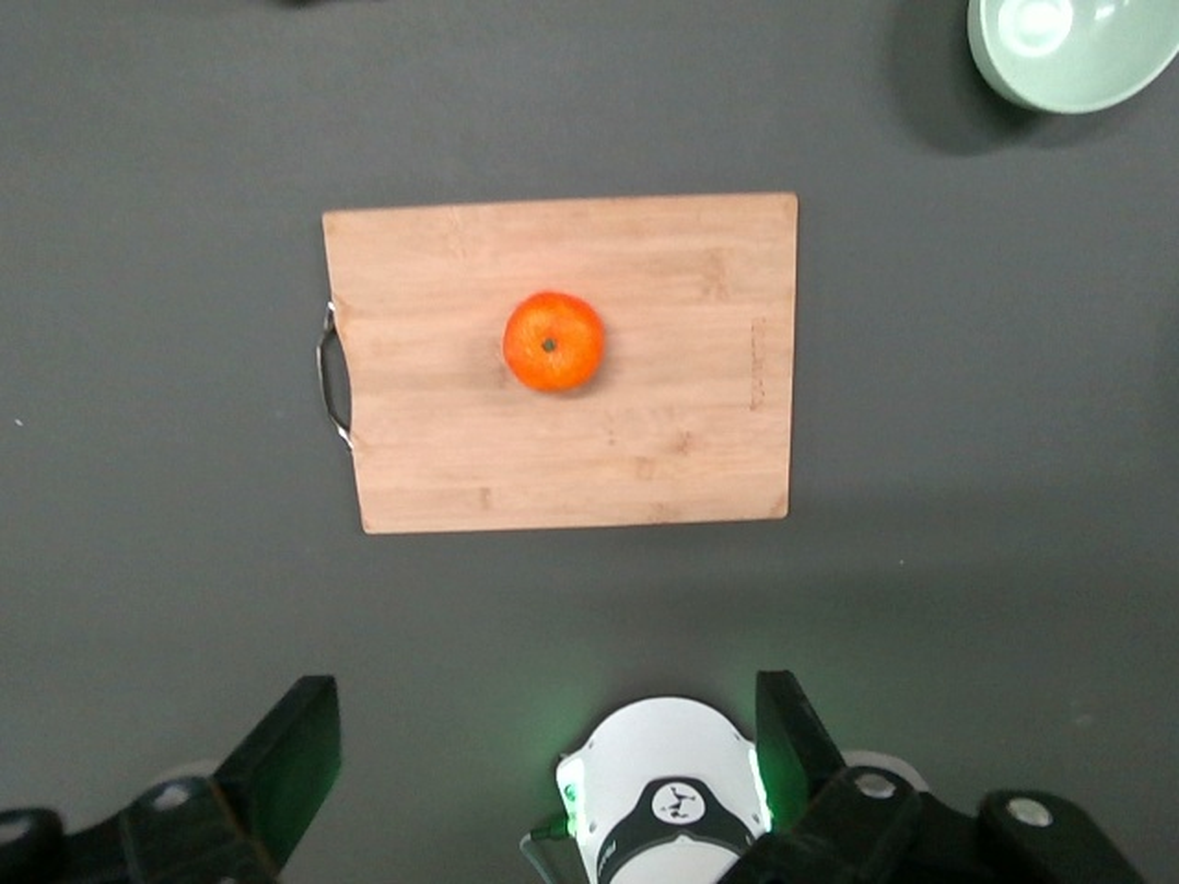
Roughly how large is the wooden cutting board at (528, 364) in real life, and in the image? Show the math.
Actual span: about 32.3 cm
Opposite edges: (348, 372), (790, 354)
Span in pixels = sqrt((790 - 348)^2 + (372 - 354)^2) = 442 px
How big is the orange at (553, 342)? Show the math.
Actual span: about 6.5 cm
Opposite edges: (553, 291), (553, 391)
Span in pixels = 391 - 291 = 100 px
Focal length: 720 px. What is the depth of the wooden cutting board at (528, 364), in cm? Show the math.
Depth = focal length * actual span / span in pixels = 720 * 32.3 / 442 = 52.6 cm
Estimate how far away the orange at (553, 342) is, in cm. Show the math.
Depth = focal length * actual span / span in pixels = 720 * 6.5 / 100 = 46.8 cm
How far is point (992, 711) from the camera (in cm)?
61.6
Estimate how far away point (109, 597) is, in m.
0.58
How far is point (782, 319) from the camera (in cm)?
51.5
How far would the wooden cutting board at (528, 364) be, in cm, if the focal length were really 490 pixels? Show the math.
Depth = focal length * actual span / span in pixels = 490 * 32.3 / 442 = 35.8 cm
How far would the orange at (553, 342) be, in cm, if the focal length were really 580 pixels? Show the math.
Depth = focal length * actual span / span in pixels = 580 * 6.5 / 100 = 37.7 cm
